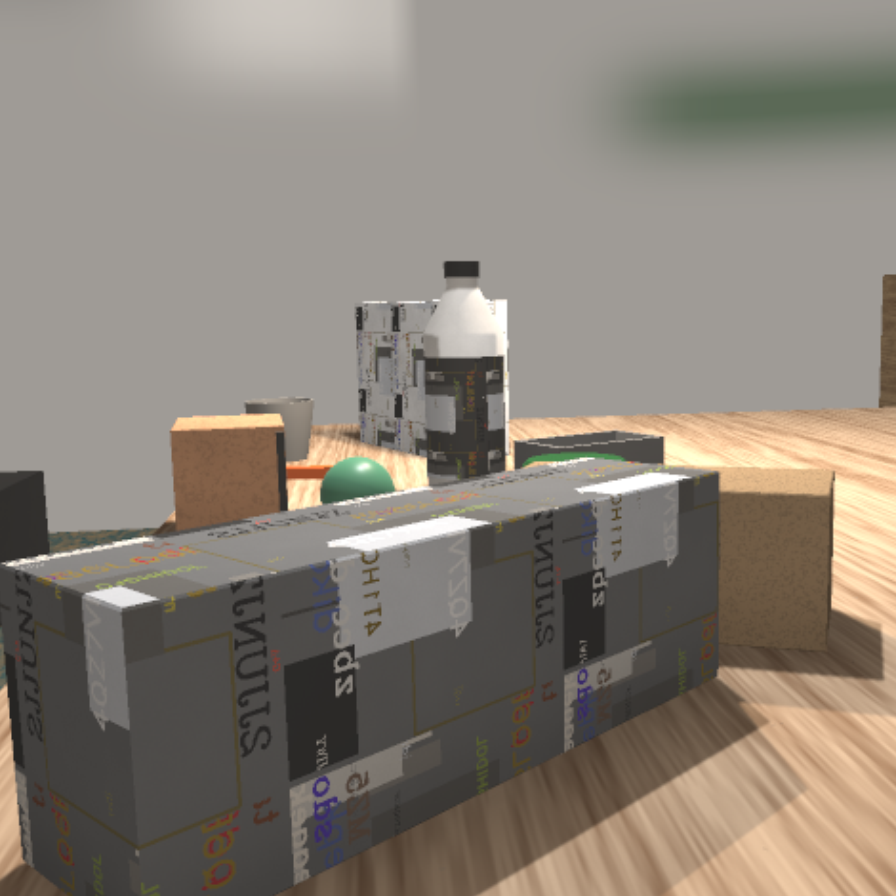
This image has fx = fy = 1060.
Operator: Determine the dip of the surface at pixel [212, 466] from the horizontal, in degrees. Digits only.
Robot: 90
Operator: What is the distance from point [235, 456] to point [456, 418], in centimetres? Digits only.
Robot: 20.6
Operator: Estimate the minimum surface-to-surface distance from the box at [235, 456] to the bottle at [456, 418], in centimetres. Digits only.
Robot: 13.0
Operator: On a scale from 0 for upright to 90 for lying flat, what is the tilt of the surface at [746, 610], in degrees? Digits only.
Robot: 0
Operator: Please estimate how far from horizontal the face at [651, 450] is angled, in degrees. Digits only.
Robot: 90
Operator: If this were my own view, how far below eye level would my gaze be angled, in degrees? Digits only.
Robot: 7
